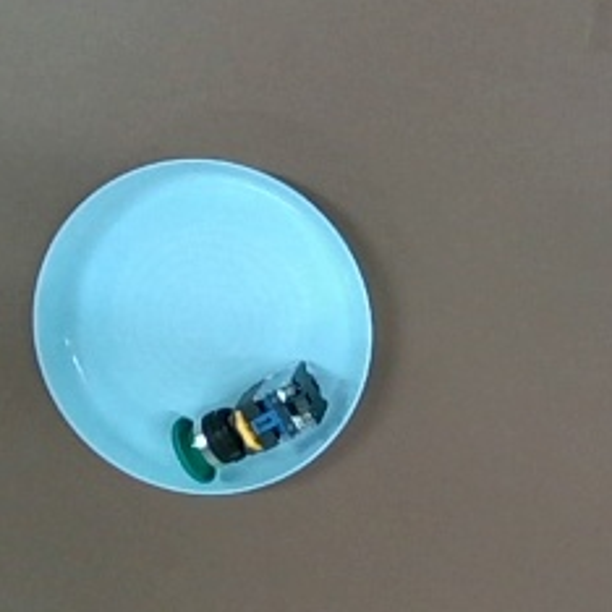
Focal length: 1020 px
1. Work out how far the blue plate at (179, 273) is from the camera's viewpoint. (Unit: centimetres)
56.1 centimetres
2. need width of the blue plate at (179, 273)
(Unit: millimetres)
188 millimetres
